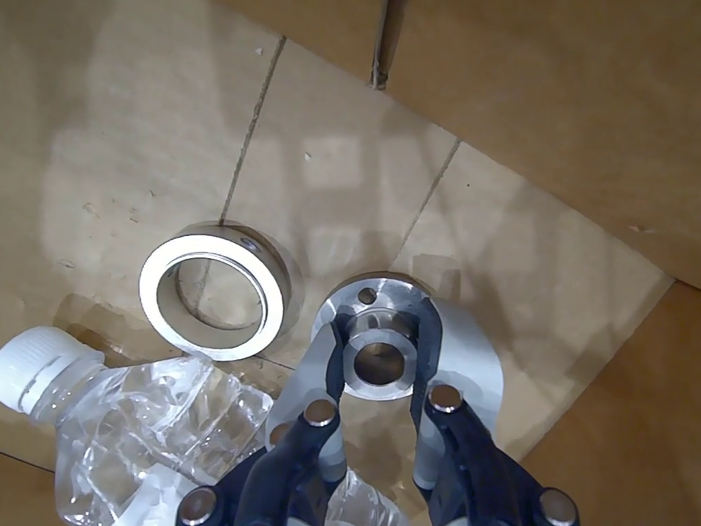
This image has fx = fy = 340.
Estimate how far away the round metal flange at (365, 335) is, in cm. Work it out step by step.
Physical span ≈ 4.9 cm
Endpoints: (355, 396), (377, 274)
Span in the image = sqrt((377 - 355)^2 + (396 - 274)^2) = 124 px
Depth = focal length * physical span / span in the image = 340 * 4.9 / 124 = 13.4 cm
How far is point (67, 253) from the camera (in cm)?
12.1
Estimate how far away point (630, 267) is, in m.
0.138
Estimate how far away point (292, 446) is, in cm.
7.4
